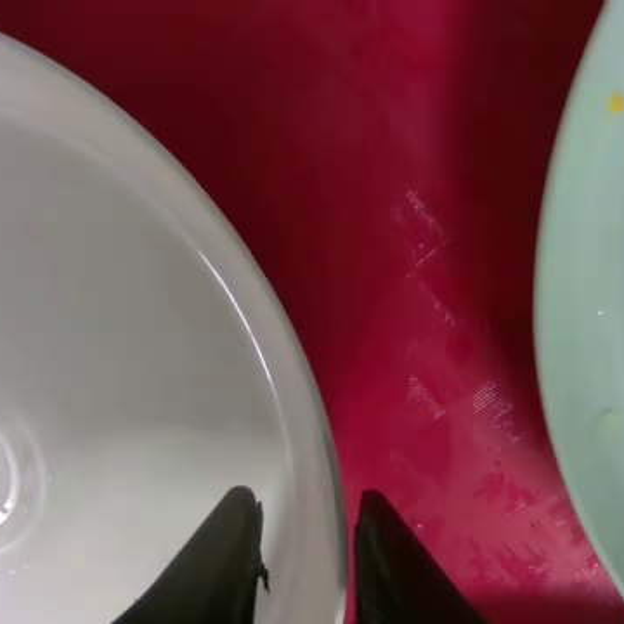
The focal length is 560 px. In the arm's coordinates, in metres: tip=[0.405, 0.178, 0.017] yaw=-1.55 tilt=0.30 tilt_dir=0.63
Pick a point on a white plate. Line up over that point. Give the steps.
White plate: pixel (39, 340)
Where the gripper would land: (312, 482)
Offset right in the image ≈ -0.054 m
Offset up in the image ≈ 0.025 m
Image right, in the arm's axes = (cos(yaw), sin(yaw)) = (cos(-1.55), sin(-1.55)) = (0.021, -1.000)
Image up, in the arm's axes = (-sin(yaw), cos(yaw)) = (1.000, 0.021)
Move = offset right * image right + offset up * image up = -0.054 * (0.021, -1.000) + 0.025 * (1.000, 0.021) = (0.024, 0.055) m
Goal = tip + move = (0.405, 0.178) + (0.024, 0.055) = (0.429, 0.233) m
Distance to move = sqrt(0.024^2 + 0.055^2) = 0.060 m
Lined up before moving (within 0.02 m)? 0.060 >= 0.02, so no
